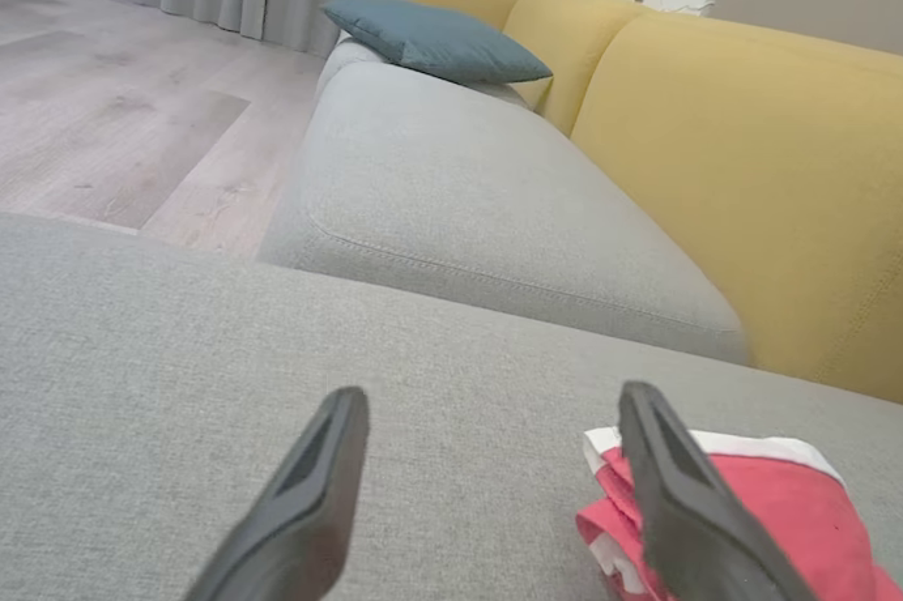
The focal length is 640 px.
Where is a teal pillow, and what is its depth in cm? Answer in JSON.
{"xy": [427, 38], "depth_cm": 159.6}
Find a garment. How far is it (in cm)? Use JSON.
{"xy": [776, 469], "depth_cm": 26.9}
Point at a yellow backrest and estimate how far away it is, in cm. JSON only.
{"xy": [886, 195], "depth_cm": 67.3}
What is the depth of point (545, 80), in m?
1.845
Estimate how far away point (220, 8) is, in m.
3.282
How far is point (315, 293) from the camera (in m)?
0.423
